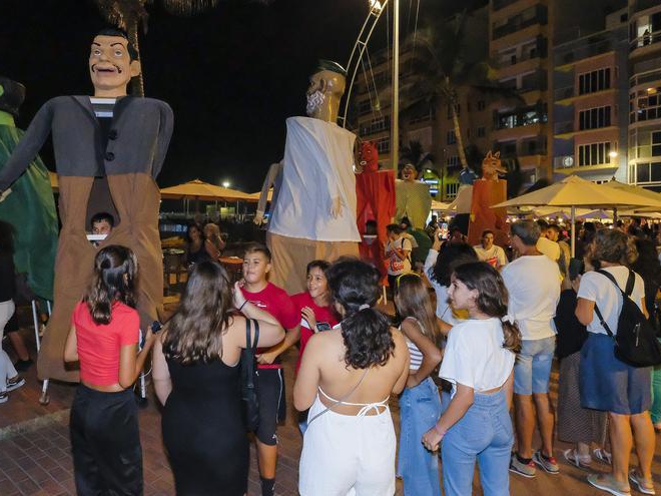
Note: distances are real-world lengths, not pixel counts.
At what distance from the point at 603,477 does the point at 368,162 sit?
4654mm

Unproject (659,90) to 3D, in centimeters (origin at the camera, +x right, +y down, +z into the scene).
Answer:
(1825, -873, 3033)

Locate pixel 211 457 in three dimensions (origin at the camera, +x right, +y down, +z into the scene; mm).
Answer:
(-558, 982, 2503)

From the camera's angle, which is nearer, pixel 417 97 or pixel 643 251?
pixel 643 251

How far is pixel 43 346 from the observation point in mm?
4649

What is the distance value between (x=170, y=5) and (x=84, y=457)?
1311cm

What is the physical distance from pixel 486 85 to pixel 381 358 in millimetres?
38125

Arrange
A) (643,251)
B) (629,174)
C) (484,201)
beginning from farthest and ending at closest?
(629,174), (484,201), (643,251)

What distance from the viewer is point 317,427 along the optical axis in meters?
2.40

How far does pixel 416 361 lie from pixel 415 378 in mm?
159

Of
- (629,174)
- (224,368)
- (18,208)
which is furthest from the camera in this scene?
(629,174)

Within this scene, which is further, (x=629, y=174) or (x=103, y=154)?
(x=629, y=174)

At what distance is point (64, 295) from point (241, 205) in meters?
36.2

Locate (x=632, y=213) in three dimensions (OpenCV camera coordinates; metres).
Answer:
(10.07, -1.14, 18.20)

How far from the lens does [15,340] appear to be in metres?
6.25

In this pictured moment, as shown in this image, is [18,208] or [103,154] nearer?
[103,154]

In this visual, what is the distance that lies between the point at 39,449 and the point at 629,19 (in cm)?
3770

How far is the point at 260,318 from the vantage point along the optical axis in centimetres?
293

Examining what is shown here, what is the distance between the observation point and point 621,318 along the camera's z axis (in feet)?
12.1

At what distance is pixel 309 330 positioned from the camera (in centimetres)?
352

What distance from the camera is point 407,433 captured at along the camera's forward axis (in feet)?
10.7

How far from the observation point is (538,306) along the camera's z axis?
407 centimetres

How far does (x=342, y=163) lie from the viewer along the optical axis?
5.17 metres
